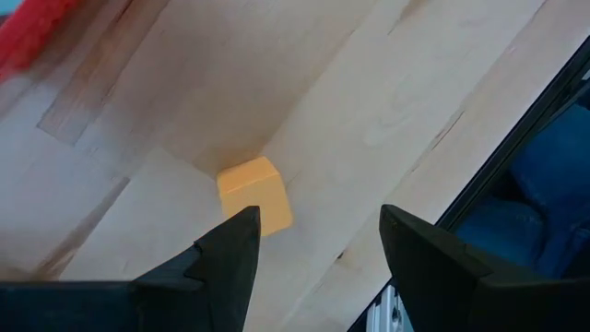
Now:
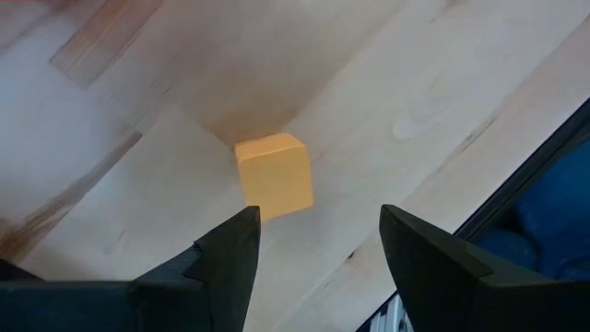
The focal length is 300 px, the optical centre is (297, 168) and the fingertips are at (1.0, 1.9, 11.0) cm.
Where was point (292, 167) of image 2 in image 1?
[268, 194]
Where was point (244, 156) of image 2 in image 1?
[223, 190]
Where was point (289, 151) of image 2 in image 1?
[262, 181]
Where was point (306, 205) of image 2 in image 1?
[286, 224]
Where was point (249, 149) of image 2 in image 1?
[228, 181]
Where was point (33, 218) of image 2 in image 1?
[44, 264]
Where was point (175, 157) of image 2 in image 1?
[163, 193]
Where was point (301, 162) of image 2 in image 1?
[276, 188]
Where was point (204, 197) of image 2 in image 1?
[194, 225]
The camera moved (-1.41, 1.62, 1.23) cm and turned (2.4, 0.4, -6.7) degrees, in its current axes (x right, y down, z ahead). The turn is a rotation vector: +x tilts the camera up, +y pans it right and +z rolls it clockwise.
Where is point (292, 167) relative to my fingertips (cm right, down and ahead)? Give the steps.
Same point in image 1: (268, 194)
Lens distortion: small
With the camera's turn undone = (268, 194) rotated by (-2.4, -0.4, 6.7) degrees = (262, 203)
Parallax in y = 203 - 167 = 36 px
Pixels from centre = 203 - 168 = 35 px
Depth = (focal length * move down - pixels from centre * move ahead) / parallax = (300 * 1.62 - 35 * 1.23) / 36 = (486 - 43.05) / 36 = 442.95 / 36 = 12.3 cm
Right of the camera = (x - centre x) * depth / focal length = (292 - 297) * 12.3 / 300 = -0.2 cm
Down from the camera = (y - centre y) * depth / focal length = (167 - 168) * 12.3 / 300 = 0.0 cm
Offset = (right, down, depth) - fingertips = (-0.2, 0.0, 12.3) - (1.0, 1.9, 11.0) = (-1.2, -1.9, 1.3) cm
Between the fingers? no
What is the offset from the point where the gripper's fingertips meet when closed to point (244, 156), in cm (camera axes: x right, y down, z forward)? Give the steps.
Same point in image 1: (223, 190)
Lens distortion: small
With the camera's turn undone = (223, 190) rotated by (-2.4, -0.4, 6.7) degrees = (218, 194)
Parallax in y = 194 - 156 = 38 px
Pixels from centre = 194 - 168 = 26 px
Depth = (focal length * move down - pixels from centre * move ahead) / parallax = (300 * 1.62 - 26 * 1.23) / 38 = (486 - 31.98) / 38 = 454.02 / 38 = 11.9 cm
Right of the camera = (x - centre x) * depth / focal length = (244 - 297) * 11.9 / 300 = -2.1 cm
Down from the camera = (y - centre y) * depth / focal length = (156 - 168) * 11.9 / 300 = -0.5 cm
Offset = (right, down, depth) - fingertips = (-2.1, -0.5, 11.9) - (1.0, 1.9, 11.0) = (-3.1, -2.4, 0.9) cm
Between the fingers? no
